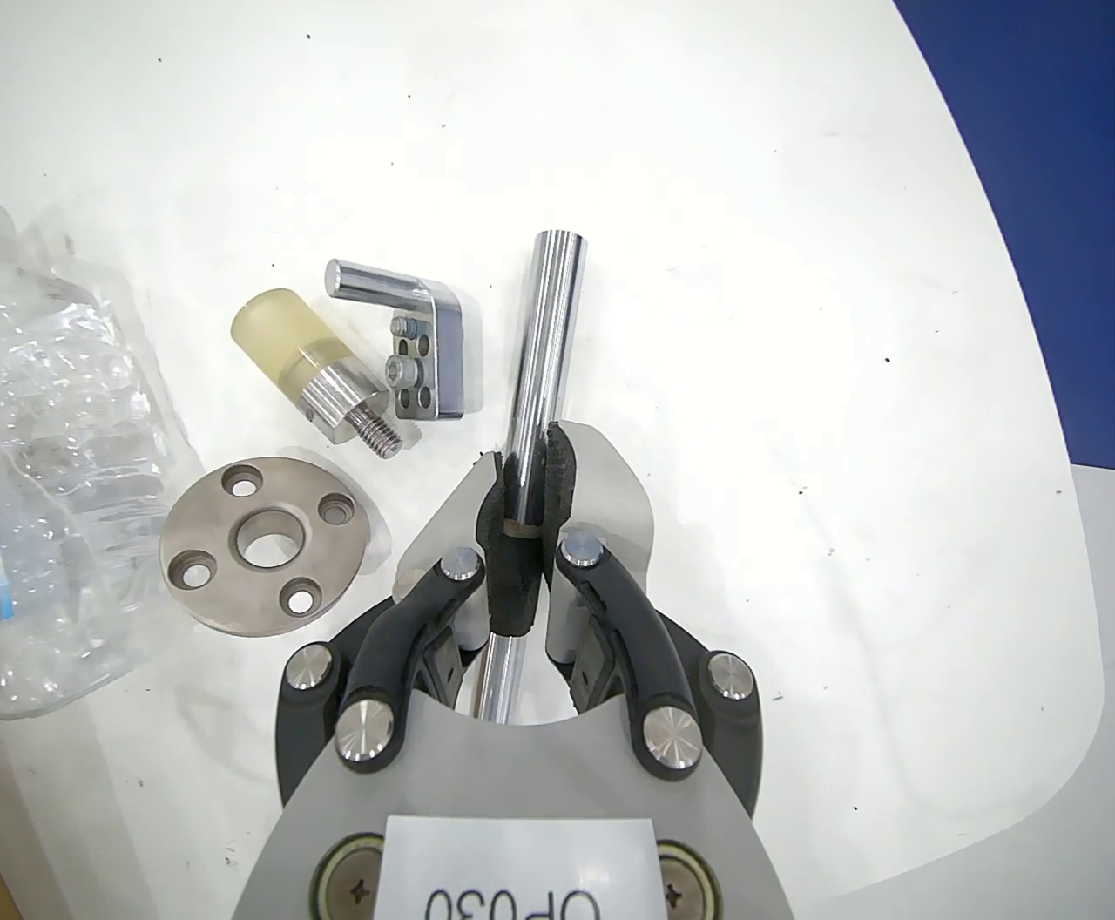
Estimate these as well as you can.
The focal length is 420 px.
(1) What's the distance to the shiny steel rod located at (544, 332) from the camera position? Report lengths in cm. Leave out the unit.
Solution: 11.1
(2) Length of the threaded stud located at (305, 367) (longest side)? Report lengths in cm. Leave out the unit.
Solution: 6.2
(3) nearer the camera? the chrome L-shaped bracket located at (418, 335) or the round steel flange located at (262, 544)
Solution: chrome L-shaped bracket
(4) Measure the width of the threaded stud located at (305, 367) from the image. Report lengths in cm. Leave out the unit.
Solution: 2.4
